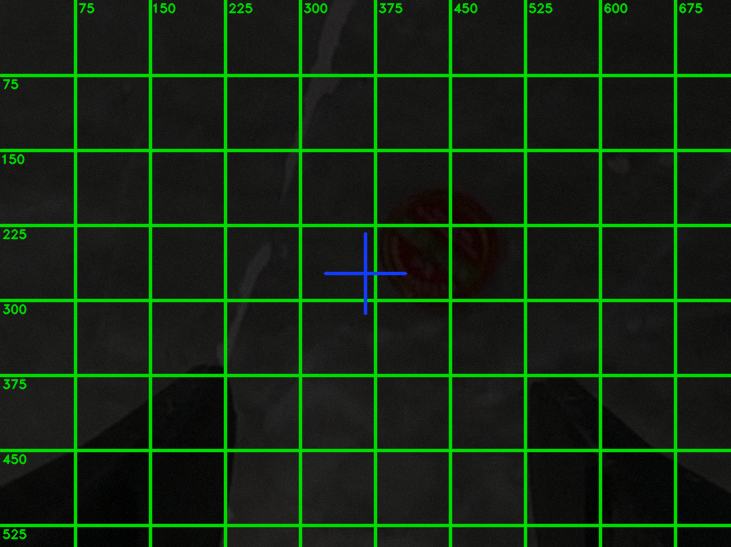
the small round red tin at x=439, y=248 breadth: 2.6 cm
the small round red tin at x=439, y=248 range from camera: 21.7 cm
